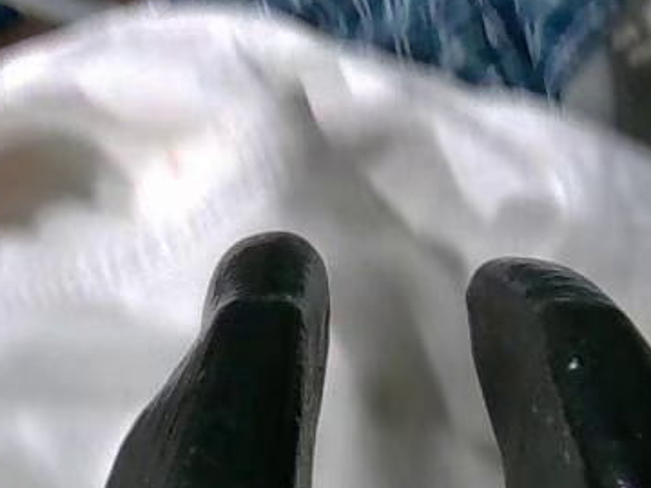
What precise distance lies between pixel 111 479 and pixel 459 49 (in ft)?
0.616

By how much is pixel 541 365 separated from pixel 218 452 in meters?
0.033

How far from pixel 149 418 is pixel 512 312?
42 mm

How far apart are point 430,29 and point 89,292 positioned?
14.6 cm

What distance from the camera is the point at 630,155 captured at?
153 millimetres

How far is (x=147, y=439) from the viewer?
6.5 cm

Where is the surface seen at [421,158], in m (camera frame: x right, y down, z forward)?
(0.021, -0.019, 0.160)

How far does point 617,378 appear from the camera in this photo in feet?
0.213

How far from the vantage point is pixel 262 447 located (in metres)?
0.061

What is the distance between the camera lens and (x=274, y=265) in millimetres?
88

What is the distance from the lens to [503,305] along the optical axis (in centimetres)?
8.8

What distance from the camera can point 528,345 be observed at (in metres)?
0.076

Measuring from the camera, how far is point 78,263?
15.3 cm

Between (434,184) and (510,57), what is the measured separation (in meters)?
0.078

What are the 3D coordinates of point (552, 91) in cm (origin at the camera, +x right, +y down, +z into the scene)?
(6.3, -4.3, 20.2)

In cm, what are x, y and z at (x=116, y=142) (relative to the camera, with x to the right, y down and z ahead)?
(-5.2, -2.5, 18.1)

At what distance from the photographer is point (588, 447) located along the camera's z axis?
0.061 metres
